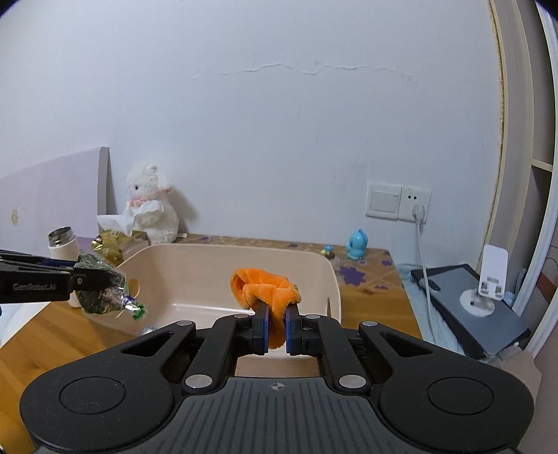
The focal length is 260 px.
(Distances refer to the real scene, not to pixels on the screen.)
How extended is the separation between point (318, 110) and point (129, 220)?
53.3 centimetres

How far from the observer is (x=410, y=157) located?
1.864 ft

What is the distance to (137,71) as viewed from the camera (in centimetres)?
57.0

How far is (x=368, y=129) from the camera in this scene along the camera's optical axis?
1.844ft

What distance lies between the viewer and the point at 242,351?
0.093 metres

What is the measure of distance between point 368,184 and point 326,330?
1.971 ft

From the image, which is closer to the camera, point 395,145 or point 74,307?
point 74,307

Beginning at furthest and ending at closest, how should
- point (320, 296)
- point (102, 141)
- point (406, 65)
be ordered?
point (102, 141) > point (406, 65) > point (320, 296)

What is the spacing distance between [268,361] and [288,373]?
0.98 inches

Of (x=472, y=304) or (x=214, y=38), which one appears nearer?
(x=472, y=304)

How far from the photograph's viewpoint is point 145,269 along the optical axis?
15.34 inches

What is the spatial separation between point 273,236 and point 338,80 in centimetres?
44.9

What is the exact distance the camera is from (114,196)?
0.756 metres

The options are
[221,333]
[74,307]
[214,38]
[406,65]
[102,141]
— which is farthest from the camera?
[102,141]

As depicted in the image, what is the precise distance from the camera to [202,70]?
21.90 inches

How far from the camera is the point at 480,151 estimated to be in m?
0.512

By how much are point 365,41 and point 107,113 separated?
791 millimetres

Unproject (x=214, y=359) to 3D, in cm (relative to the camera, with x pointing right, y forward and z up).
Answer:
(-1.8, 6.7, -3.2)

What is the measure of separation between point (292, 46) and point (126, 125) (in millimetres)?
538

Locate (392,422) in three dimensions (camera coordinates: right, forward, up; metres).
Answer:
(0.024, 0.041, -0.037)

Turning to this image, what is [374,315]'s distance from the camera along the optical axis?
16.86 inches

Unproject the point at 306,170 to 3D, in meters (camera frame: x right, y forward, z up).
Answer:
(0.073, 0.631, 0.188)
